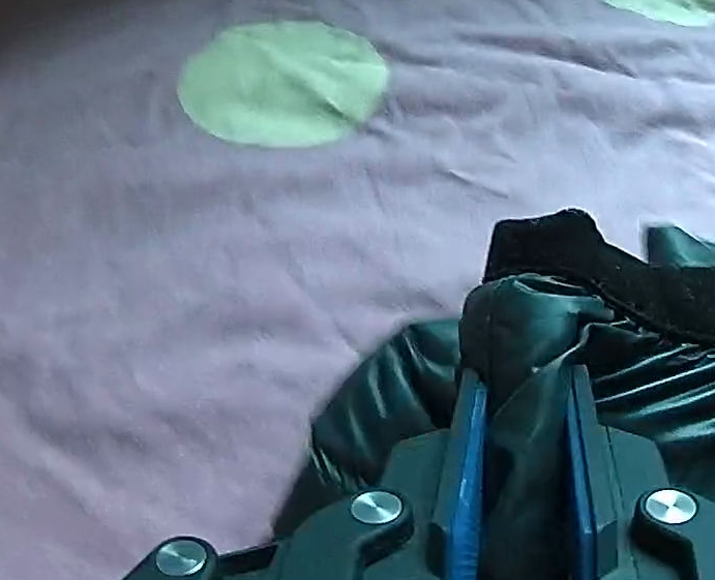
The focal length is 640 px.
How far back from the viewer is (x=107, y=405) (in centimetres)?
21.6

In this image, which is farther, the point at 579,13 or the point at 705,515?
the point at 579,13

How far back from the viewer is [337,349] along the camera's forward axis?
22.7 centimetres

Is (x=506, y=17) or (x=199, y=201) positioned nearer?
(x=199, y=201)

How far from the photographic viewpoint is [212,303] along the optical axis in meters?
0.240

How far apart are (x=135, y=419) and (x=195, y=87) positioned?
175 mm

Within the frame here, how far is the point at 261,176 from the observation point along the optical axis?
277 mm

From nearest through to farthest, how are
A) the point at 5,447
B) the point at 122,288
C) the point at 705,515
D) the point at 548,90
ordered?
the point at 705,515, the point at 5,447, the point at 122,288, the point at 548,90

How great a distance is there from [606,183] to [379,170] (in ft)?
0.344

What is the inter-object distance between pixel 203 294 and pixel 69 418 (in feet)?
0.233

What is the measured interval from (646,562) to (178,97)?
0.300 m

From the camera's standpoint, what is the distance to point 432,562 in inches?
2.91

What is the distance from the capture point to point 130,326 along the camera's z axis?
235 millimetres

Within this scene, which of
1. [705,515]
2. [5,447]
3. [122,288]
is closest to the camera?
[705,515]

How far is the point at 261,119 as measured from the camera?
29.8cm

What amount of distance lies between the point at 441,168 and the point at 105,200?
153mm

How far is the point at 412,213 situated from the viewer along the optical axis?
263 mm

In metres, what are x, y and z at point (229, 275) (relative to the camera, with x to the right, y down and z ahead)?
(-0.050, -0.005, 0.247)

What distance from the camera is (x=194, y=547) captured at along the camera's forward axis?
75mm

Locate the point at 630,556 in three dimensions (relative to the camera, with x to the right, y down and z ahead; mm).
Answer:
(31, 34, 68)

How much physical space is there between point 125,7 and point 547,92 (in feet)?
0.860

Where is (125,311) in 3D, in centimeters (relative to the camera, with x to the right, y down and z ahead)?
(-9.1, 1.0, 23.9)

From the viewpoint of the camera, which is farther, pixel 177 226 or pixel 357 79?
pixel 357 79
